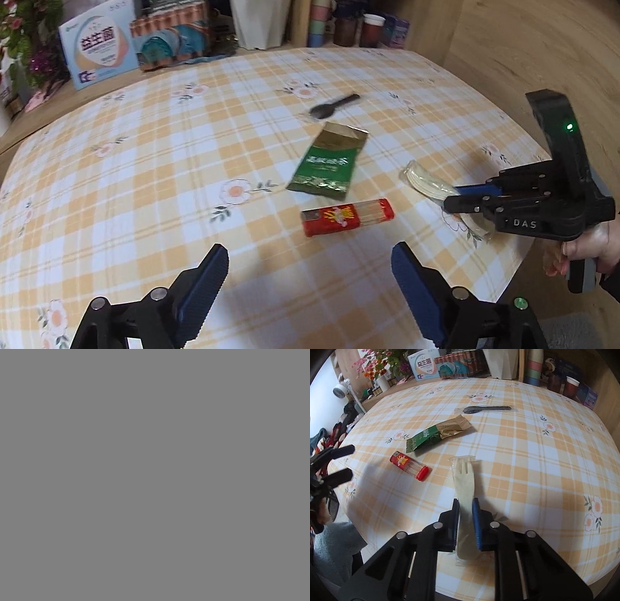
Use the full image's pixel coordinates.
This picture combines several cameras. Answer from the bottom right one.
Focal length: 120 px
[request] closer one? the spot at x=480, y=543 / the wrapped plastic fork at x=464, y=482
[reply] spot at x=480, y=543
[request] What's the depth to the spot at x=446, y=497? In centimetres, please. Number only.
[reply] 14.3
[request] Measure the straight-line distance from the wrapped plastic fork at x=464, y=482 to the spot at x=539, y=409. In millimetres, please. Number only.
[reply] 253
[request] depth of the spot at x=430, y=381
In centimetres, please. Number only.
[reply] 54.5
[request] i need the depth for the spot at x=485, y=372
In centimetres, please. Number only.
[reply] 46.9
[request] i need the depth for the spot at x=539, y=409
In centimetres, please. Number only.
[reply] 21.4
